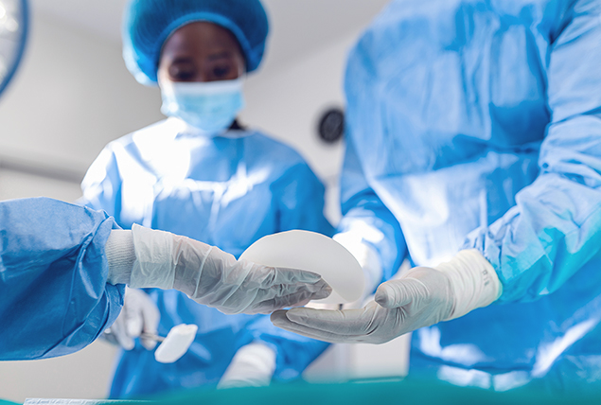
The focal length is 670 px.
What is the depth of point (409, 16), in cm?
102.2
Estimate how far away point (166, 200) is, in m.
1.048
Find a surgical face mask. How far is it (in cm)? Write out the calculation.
Pixel: (203, 103)
Edges: (163, 100), (243, 106)
Size in the image = √((243 - 163)² + (106 - 100)²) = 80 px
Actual size ≈ 13.5 cm
Depth = focal length × actual size / size in the image = 670 × 13.5 / 80 = 113.1 cm
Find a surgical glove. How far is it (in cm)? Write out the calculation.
Pixel: (402, 303)
Edges: (273, 324), (497, 278)
Size in the image = √((497 - 273)² + (324 - 278)²) = 229 px
Actual size ≈ 26.7 cm
Depth = focal length × actual size / size in the image = 670 × 26.7 / 229 = 78.1 cm
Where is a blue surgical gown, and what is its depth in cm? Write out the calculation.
Pixel: (213, 215)
Edges: (200, 135), (215, 383)
Size in the image = √((215 - 200)² + (383 - 135)²) = 248 px
Actual size ≈ 39.4 cm
Depth = focal length × actual size / size in the image = 670 × 39.4 / 248 = 106.4 cm
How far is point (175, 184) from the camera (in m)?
1.070
